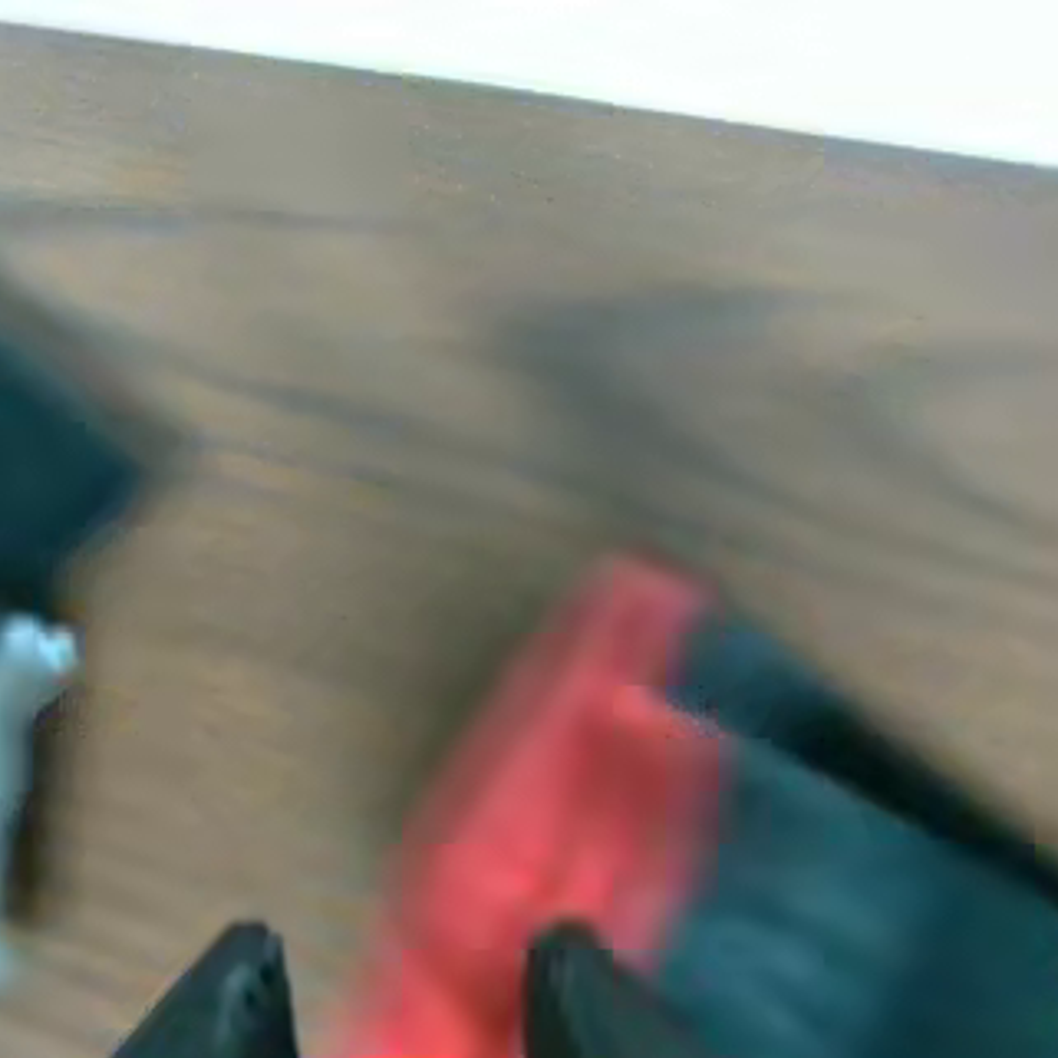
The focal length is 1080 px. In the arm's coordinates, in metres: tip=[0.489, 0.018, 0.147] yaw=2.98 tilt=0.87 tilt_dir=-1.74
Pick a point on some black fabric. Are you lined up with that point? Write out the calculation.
Black fabric: pixel (18, 476)
Spot straight below the gripper: (403, 1032)
Offset right in the image ≈ -0.086 m
Offset up in the image ≈ 0.113 m
Image right, in the arm's axes = (cos(yaw), sin(yaw)) = (cos(2.98), sin(2.98)) = (-0.987, 0.161)
Image up, in the arm's axes = (-sin(yaw), cos(yaw)) = (-0.161, -0.987)
Move = offset right · image right + offset up · image up = -0.086 · (-0.987, 0.161) + 0.113 · (-0.161, -0.987) = (0.067, -0.125) m
Goal = tip + move = (0.489, 0.018) + (0.067, -0.125) = (0.556, -0.107) m
Distance to move = √(0.067² + (-0.125)²) = 0.142 m
Lined up (within 0.02 m)? 0.142 ≥ 0.02, so no
